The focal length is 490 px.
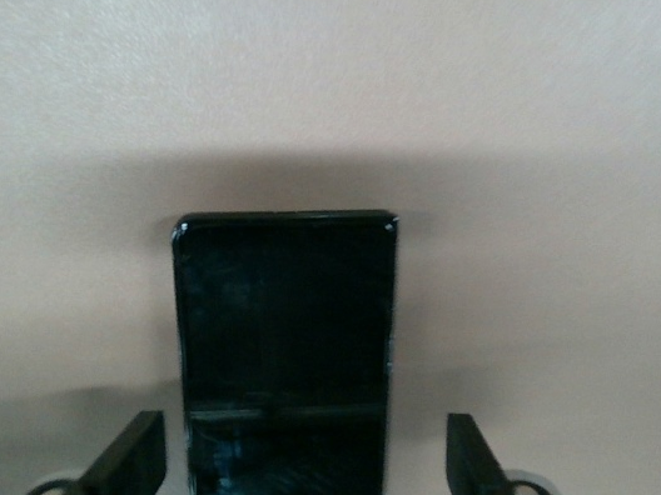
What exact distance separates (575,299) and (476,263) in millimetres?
48

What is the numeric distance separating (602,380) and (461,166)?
4.65 inches

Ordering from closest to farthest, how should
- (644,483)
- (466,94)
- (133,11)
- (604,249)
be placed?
(133,11) → (466,94) → (604,249) → (644,483)

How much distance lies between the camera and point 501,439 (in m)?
0.205

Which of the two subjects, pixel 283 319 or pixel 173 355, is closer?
pixel 283 319

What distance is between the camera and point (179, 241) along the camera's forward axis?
13.8 centimetres

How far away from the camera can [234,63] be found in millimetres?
147

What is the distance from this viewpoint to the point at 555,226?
0.180m

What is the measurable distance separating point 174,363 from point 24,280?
5.5 cm

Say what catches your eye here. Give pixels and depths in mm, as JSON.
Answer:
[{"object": "long slim black phone", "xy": [286, 313], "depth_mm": 148}]

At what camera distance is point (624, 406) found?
212 millimetres

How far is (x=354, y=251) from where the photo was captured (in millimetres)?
146

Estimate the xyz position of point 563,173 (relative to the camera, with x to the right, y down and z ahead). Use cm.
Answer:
(8.5, -2.7, 17.4)

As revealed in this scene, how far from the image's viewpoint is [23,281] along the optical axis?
0.511 ft

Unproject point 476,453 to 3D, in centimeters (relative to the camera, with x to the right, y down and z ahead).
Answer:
(3.7, 5.3, 12.3)

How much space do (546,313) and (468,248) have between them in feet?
0.150

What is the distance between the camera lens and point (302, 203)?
16.0cm

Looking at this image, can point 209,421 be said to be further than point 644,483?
No
